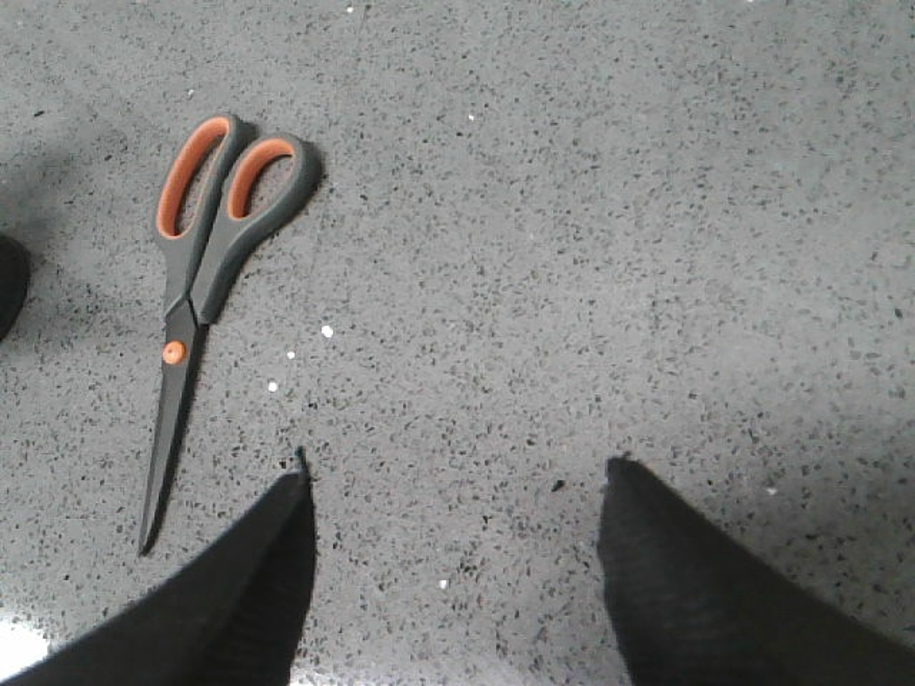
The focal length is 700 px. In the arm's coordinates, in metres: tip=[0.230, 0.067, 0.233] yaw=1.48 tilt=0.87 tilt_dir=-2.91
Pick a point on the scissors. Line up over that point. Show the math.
Scissors: pixel (208, 253)
Going straight down, the gripper lands at: (602, 584)
Gap right in the image ≈ -0.154 m
Gap up in the image ≈ 0.145 m
Image right, in the arm's axes = (cos(yaw), sin(yaw)) = (cos(1.48), sin(1.48)) = (0.091, 0.996)
Image up, in the arm's axes = (-sin(yaw), cos(yaw)) = (-0.996, 0.091)
Move = gap right × image right + gap up × image up = -0.154 × (0.091, 0.996) + 0.145 × (-0.996, 0.091) = (-0.158, -0.140) m
New position = tip + move = (0.230, 0.067) + (-0.158, -0.140) = (0.072, -0.073) m
Length of the move = √((-0.158)² + (-0.140)²) = 0.211 m
Already lined up (within 0.02 m)? 0.211 ≥ 0.02, so no
